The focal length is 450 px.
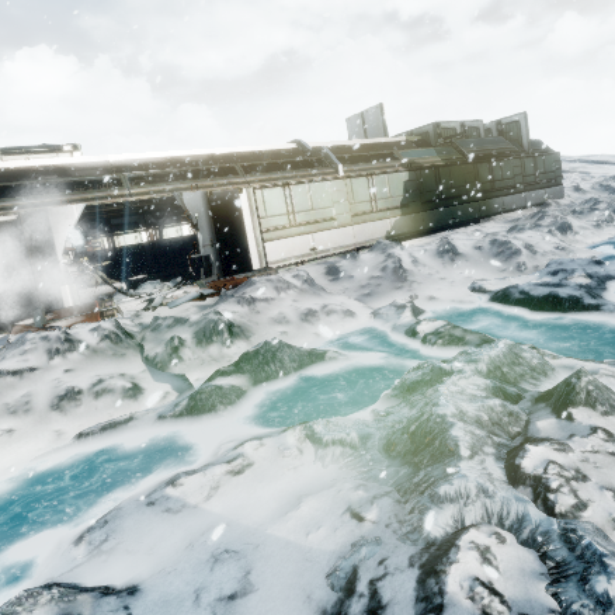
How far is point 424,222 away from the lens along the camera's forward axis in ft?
59.7

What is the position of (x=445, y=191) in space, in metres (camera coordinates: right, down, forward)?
(6.04, -5.08, 18.63)

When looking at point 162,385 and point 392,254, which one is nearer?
point 162,385

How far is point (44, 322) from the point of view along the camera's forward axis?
1160 centimetres

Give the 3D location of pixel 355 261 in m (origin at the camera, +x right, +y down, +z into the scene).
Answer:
(1.55, -1.48, 13.90)

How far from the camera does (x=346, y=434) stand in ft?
18.0

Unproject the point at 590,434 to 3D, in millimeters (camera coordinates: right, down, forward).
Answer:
(2626, 1160, 4091)

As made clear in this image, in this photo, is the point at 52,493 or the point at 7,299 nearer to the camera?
the point at 52,493

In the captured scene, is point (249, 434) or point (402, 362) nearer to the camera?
point (249, 434)

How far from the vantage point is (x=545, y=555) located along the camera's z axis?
309 cm

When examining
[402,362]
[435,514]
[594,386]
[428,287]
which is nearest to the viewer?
[435,514]

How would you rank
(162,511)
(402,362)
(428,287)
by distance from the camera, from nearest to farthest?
(162,511) < (402,362) < (428,287)

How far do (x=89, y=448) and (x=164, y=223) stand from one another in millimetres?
16000

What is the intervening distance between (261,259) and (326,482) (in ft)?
35.7

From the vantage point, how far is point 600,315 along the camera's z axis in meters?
7.99

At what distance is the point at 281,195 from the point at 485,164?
10698 mm

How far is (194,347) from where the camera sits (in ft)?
30.6

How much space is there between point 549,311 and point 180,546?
753 cm

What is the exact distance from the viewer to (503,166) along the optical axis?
66.7 ft

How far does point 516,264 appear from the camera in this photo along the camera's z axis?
12497mm

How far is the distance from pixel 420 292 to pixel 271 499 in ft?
25.9

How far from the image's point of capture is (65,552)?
4737 millimetres

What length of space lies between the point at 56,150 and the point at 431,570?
60.8 feet
